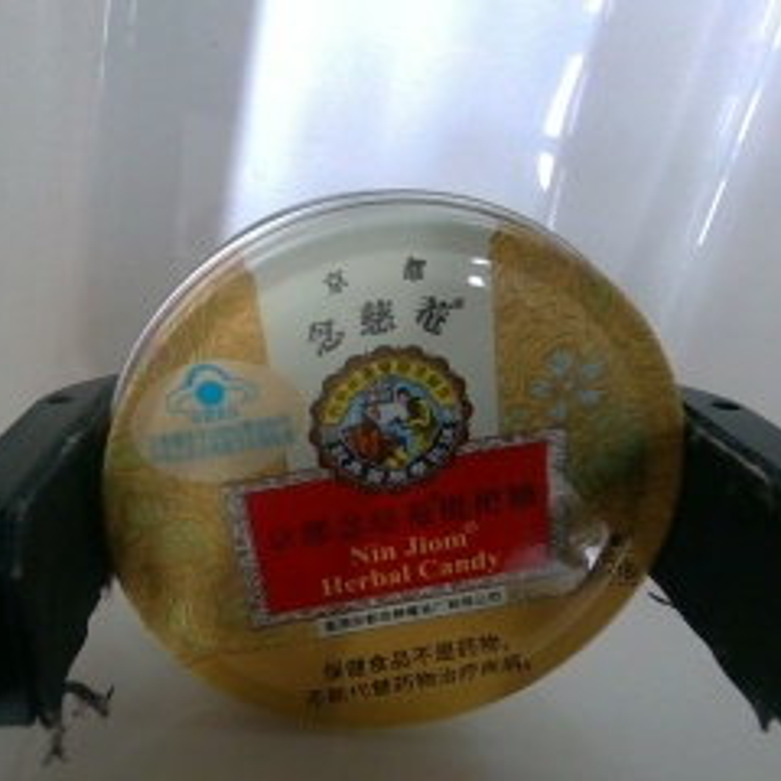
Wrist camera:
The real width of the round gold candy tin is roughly 7 cm.
